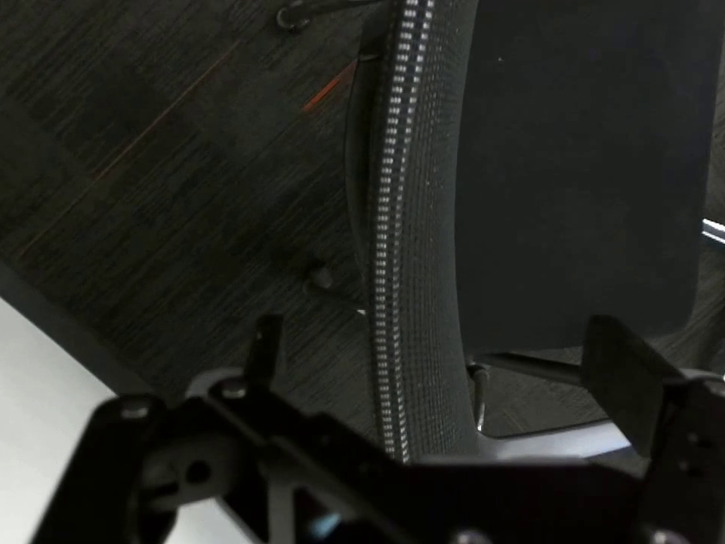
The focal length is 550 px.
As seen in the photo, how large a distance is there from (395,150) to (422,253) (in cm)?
4.9

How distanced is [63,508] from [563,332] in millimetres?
757

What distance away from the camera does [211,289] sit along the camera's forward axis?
1155 millimetres

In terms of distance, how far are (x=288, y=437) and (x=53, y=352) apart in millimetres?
1175

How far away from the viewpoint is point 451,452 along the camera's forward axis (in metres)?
0.272

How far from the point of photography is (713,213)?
130.0 cm

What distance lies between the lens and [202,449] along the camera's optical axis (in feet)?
0.362

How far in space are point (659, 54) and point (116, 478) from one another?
76.9 centimetres

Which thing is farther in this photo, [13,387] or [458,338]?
[13,387]

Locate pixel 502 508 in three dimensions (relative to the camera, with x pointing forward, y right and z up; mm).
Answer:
(86, 21, -36)

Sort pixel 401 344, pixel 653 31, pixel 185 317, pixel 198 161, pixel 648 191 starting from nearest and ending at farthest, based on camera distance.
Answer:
pixel 401 344, pixel 653 31, pixel 648 191, pixel 198 161, pixel 185 317

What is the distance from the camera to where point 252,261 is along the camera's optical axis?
45.41 inches

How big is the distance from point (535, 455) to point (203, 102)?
2.782 feet

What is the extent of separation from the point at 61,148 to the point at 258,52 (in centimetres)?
41.9

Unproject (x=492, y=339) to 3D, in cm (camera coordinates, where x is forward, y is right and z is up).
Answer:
(75.5, 17.2, -9.1)

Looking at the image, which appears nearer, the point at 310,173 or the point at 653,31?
the point at 653,31

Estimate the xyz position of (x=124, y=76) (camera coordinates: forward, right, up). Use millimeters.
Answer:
(1014, -445, 366)

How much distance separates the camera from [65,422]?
0.972m

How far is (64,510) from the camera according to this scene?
0.080 meters

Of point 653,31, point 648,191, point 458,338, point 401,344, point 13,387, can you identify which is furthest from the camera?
point 13,387

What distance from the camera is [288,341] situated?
1213 millimetres

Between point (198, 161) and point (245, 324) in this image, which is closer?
point (198, 161)

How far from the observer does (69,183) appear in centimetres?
104.9
